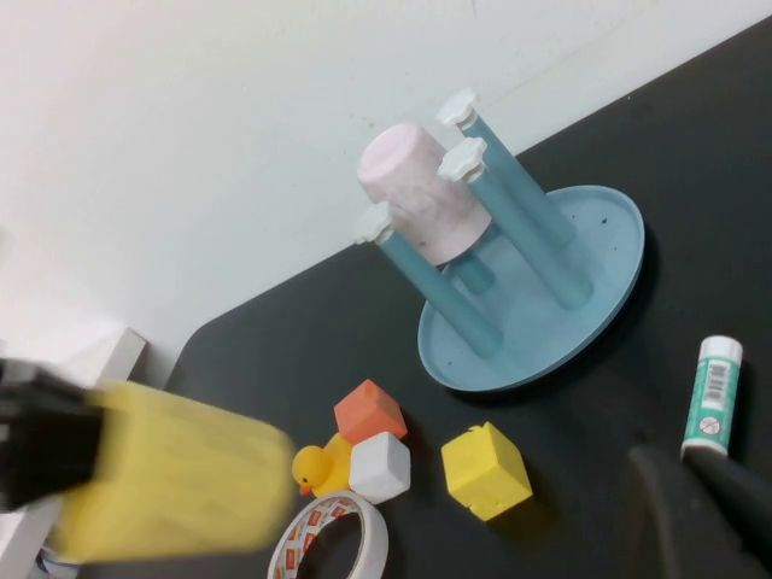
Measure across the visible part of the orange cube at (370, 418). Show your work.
True size ≈ 4.6 cm
Edges: (347, 439), (394, 399)
Size in pixels = √((394 − 347)² + (439 − 399)²) = 62 px
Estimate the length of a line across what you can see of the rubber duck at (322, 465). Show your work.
True size ≈ 3.4 cm
Edges: (318, 446), (329, 491)
Size in pixels = √((329 − 318)² + (491 − 446)²) = 46 px
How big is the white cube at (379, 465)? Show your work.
True size ≈ 4.5 cm
Edges: (379, 433), (379, 502)
Size in pixels = 502 − 433 = 69 px
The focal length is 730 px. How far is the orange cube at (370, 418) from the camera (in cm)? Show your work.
Depth = focal length × true size ÷ size in pixels = 730 × 4.6 ÷ 62 = 54.2 cm
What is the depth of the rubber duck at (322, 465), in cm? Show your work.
Depth = focal length × true size ÷ size in pixels = 730 × 3.4 ÷ 46 = 54.0 cm
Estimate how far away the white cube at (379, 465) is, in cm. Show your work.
Depth = focal length × true size ÷ size in pixels = 730 × 4.5 ÷ 69 = 47.6 cm
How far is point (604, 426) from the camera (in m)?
0.417
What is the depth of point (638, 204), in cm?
52.3
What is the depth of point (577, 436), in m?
0.424
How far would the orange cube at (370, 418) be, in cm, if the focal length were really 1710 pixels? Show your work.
Depth = focal length × true size ÷ size in pixels = 1710 × 4.6 ÷ 62 = 126.9 cm
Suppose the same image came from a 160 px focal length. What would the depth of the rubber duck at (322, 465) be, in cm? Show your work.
Depth = focal length × true size ÷ size in pixels = 160 × 3.4 ÷ 46 = 11.8 cm
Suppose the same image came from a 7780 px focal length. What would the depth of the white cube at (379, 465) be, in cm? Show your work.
Depth = focal length × true size ÷ size in pixels = 7780 × 4.5 ÷ 69 = 507.4 cm
